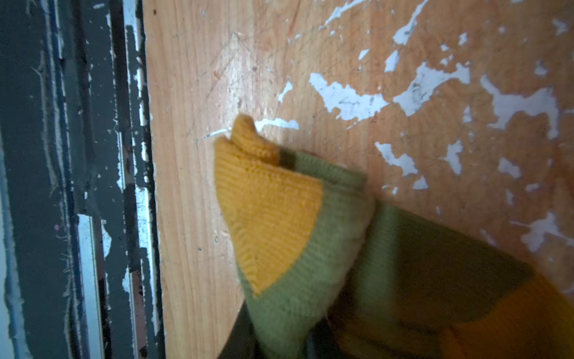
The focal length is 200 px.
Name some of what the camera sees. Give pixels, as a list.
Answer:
- knitted olive-and-mustard cloth sock (310, 248)

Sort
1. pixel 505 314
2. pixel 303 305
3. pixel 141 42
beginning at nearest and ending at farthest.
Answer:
pixel 303 305, pixel 505 314, pixel 141 42

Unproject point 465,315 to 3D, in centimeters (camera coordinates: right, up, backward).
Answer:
(8.5, -6.1, -9.2)

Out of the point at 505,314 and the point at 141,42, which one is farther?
the point at 141,42

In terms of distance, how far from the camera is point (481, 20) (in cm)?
8.8

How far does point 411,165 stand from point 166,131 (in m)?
0.13

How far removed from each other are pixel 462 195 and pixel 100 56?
217mm

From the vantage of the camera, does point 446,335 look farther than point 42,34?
No

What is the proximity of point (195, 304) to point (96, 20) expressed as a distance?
0.18 m

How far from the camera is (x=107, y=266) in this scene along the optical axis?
5.47 inches

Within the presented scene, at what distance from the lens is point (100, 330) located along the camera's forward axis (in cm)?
14.4

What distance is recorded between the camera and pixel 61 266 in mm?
141

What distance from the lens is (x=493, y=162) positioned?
3.58 inches

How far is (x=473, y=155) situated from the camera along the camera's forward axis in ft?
0.30

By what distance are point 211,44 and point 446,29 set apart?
11.4 centimetres

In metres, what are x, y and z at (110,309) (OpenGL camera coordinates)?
(-0.119, -0.089, -0.141)

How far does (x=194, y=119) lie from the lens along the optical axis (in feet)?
0.38

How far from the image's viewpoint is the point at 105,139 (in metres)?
0.13
